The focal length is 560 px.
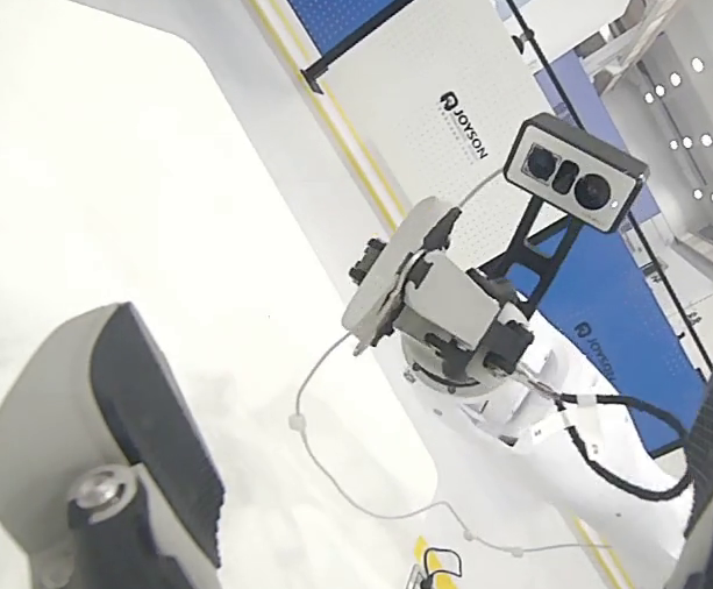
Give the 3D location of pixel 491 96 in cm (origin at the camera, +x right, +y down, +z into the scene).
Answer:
(66.6, -98.7, 273.7)

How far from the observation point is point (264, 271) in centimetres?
56.8

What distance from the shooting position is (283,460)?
45.9 centimetres

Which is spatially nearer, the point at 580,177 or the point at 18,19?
the point at 580,177

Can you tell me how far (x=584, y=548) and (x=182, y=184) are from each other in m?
3.433

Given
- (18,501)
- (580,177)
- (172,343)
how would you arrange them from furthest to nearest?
(172,343) → (580,177) → (18,501)

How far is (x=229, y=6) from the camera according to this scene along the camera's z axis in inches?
105.11

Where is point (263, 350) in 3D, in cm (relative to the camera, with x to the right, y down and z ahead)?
(-8.0, 4.9, 50.3)

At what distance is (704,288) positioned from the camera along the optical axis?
256.44 inches

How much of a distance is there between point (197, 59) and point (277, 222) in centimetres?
20.2

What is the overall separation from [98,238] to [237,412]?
0.156 m

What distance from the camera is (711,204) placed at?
738.5 cm

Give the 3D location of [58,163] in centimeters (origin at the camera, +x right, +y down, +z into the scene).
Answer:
(-20.0, -8.8, 41.3)

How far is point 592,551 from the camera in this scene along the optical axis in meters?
3.251

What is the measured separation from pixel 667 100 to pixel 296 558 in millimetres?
8524

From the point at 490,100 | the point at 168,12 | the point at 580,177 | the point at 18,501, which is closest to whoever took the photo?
the point at 18,501

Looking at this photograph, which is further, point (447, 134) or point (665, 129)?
point (665, 129)

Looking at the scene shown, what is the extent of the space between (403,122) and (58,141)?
8.738 feet

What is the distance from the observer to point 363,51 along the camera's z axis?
2.880 m

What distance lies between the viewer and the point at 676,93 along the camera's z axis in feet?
23.286

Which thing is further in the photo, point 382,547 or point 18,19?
point 382,547

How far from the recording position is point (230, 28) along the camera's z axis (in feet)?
8.475

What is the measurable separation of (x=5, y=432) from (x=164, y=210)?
1.370 ft
